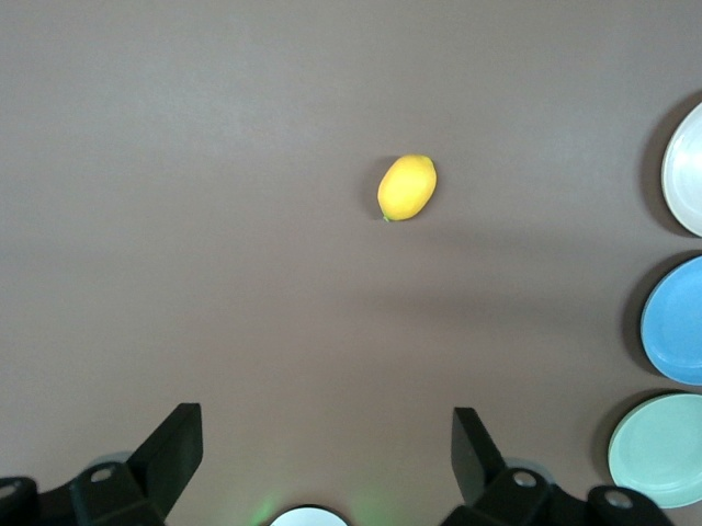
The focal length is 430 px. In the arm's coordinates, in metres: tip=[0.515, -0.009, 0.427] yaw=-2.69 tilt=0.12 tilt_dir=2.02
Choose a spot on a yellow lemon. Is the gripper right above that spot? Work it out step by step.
Yellow lemon: pixel (408, 185)
Where the gripper would land: (346, 248)
Error right in the picture ~ 0.078 m
Error up in the picture ~ 0.085 m
Picture right, in the arm's axes = (cos(yaw), sin(yaw)) = (cos(-2.69), sin(-2.69)) = (-0.900, -0.436)
Picture up, in the arm's axes = (-sin(yaw), cos(yaw)) = (0.436, -0.900)
Move = error right * picture right + error up * picture up = 0.078 * (-0.900, -0.436) + 0.085 * (0.436, -0.900) = (-0.033, -0.111) m
Target = tip + move = (0.515, -0.009) + (-0.033, -0.111) = (0.482, -0.120) m
Distance to move = sqrt((-0.033)**2 + (-0.111)**2) = 0.116 m
Lined up (within 0.02 m)? 0.116 >= 0.02, so no
